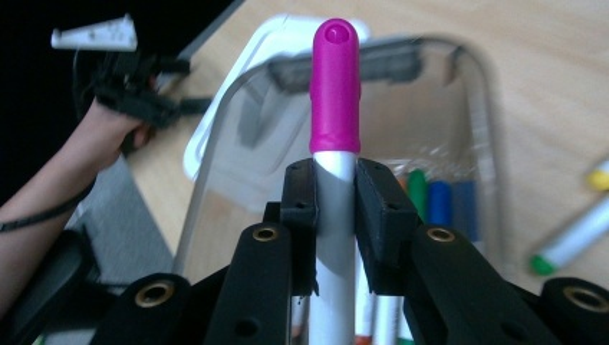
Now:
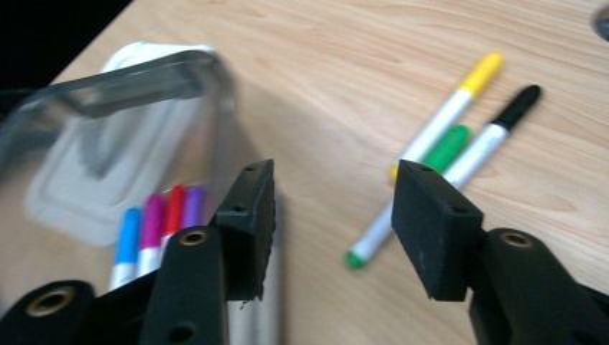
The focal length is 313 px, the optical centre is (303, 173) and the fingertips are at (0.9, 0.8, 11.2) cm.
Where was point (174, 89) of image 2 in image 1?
[396, 71]
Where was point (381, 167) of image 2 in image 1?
[572, 171]
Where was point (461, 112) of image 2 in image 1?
out of view
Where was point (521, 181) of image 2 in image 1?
out of view
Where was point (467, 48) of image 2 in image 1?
out of view
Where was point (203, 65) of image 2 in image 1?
[443, 51]
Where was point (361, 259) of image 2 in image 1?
[553, 266]
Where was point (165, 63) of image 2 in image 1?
[401, 47]
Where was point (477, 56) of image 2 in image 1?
out of view
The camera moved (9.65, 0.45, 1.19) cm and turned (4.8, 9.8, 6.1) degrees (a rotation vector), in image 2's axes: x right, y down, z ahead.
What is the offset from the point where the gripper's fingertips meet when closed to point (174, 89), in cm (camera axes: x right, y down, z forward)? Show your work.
In image 1: (396, 71)
Lens distortion: small
With the camera's turn undone = (396, 71) rotated by (-4.8, -9.8, -6.1) degrees = (329, 96)
Parallax in x = 329 - 174 = 155 px
Pixels from centre = 329 - 303 = 26 px
Depth = (focal length × move right - pixels from centre × move ahead) / parallax = (313 × 9.65 - 26 × 1.19) / 155 = (3020.45 - 30.94) / 155 = 2989.51 / 155 = 19.3 cm
Right of the camera = (x - centre x) × depth / focal length = (174 - 303) × 19.3 / 313 = -8.0 cm
Down from the camera = (y - centre y) × depth / focal length = (89 - 173) × 19.3 / 313 = -5.2 cm
Offset = (right, down, depth) - fingertips = (-8.0, -5.2, 19.3) - (0.9, 0.8, 11.2) = (-8.9, -6.0, 8.1) cm
Between the fingers? no
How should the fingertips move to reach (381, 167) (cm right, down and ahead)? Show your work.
In image 1: (572, 171)
Lens distortion: small
With the camera's turn undone = (572, 171) rotated by (-4.8, -9.8, -6.1) degrees = (490, 173)
Parallax in x = 490 - 381 = 109 px
Pixels from centre = 490 - 303 = 187 px
Depth = (focal length × move right - pixels from centre × move ahead) / parallax = (313 × 9.65 - 187 × 1.19) / 109 = (3020.45 - 222.53) / 109 = 2797.92 / 109 = 25.7 cm
Right of the camera = (x - centre x) × depth / focal length = (381 - 303) × 25.7 / 313 = 6.4 cm
Down from the camera = (y - centre y) × depth / focal length = (167 - 173) × 25.7 / 313 = -0.5 cm
Offset = (right, down, depth) - fingertips = (6.4, -0.5, 25.7) - (0.9, 0.8, 11.2) = (5.5, -1.3, 14.5) cm
Between the fingers? no
